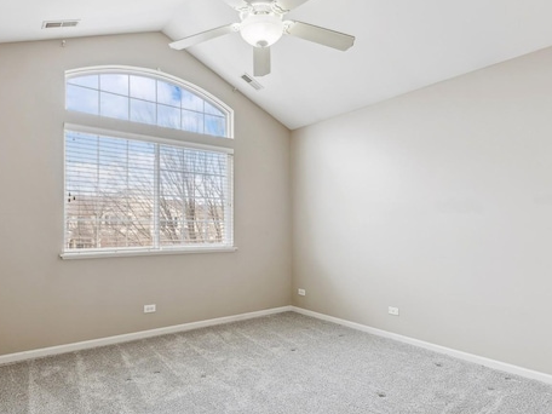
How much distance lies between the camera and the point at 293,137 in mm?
5659

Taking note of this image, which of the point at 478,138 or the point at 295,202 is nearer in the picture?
the point at 478,138

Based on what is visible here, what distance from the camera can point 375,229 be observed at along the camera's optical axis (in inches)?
177

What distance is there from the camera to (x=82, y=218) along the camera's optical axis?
4.00 meters

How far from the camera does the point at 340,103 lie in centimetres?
469

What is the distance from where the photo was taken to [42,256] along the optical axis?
146 inches

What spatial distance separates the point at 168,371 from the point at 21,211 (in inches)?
81.1

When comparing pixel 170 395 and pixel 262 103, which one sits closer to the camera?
pixel 170 395

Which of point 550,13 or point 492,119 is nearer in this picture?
point 550,13

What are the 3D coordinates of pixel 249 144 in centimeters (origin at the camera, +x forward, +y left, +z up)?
(527, 36, 84)

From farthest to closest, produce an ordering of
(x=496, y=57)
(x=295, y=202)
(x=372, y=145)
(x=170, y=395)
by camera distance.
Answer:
1. (x=295, y=202)
2. (x=372, y=145)
3. (x=496, y=57)
4. (x=170, y=395)

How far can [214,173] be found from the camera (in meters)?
5.00

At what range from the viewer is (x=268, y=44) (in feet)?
8.65

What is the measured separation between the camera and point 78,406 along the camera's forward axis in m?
2.61

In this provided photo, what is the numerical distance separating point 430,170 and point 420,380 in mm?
2053

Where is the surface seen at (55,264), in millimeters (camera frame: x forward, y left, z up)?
(3764, 2206, -579)

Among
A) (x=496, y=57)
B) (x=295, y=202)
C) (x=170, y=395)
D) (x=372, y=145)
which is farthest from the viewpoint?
(x=295, y=202)

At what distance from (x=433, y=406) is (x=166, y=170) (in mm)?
3627

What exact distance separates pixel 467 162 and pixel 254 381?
2.79 meters

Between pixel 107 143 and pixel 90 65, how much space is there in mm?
817

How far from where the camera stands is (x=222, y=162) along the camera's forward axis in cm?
507

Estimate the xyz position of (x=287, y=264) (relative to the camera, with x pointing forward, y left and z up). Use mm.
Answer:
(5604, -168, -858)

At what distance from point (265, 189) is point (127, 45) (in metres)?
2.42
